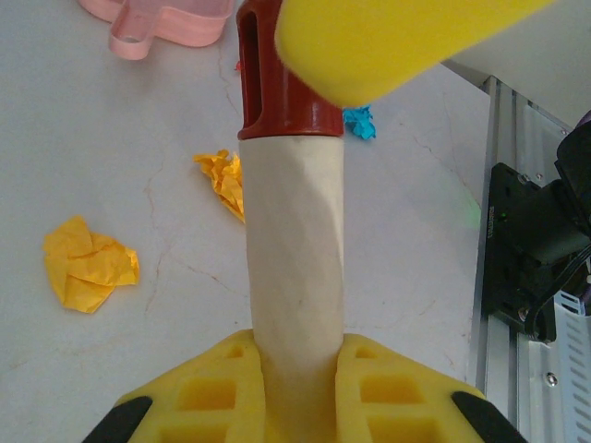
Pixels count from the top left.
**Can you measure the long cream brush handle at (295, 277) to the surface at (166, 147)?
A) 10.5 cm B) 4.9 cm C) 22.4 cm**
C) 22.4 cm

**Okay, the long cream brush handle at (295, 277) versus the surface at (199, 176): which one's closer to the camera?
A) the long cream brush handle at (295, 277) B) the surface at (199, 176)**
A) the long cream brush handle at (295, 277)

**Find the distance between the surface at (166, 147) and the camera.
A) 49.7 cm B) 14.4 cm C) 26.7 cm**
C) 26.7 cm

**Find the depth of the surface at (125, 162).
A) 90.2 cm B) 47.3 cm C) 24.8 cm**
C) 24.8 cm

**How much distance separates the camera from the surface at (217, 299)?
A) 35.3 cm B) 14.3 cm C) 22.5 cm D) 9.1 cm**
C) 22.5 cm

